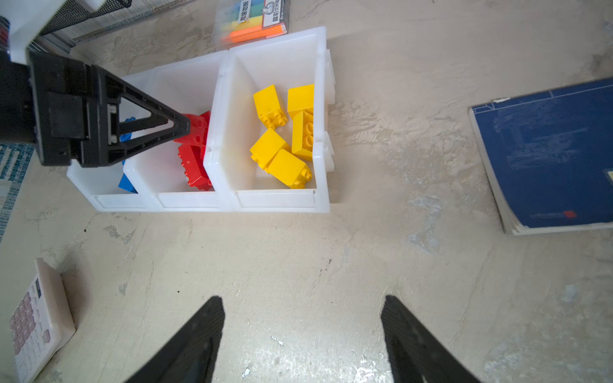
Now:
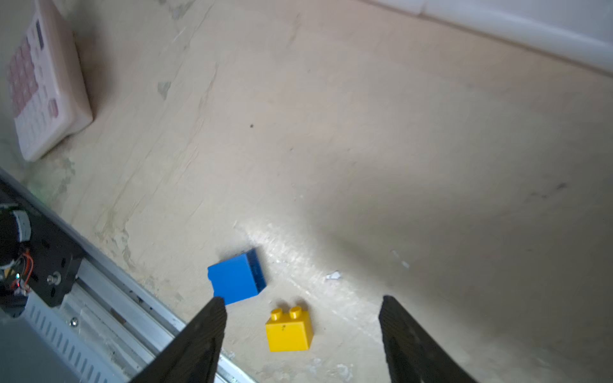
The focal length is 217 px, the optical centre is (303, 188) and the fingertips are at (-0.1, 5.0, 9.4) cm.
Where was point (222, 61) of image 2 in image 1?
[156, 258]
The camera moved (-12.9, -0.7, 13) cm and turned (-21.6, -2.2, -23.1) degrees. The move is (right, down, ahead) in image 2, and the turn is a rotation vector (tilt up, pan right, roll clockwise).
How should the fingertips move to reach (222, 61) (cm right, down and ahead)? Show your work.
In image 1: (156, 258)
Lens distortion: small, but non-square pixels can throw off triangulation
Depth ≈ 19.4 cm
Right of the camera ≈ -7.2 cm
Down from the camera ≈ -10.7 cm
From the fingertips = (right, down, depth) − fingertips = (-7.2, -10.7, 19.4) − (-0.1, 5.0, 9.4) = (-7.1, -15.7, 10.0) cm
Is that point where the fingertips would close? no
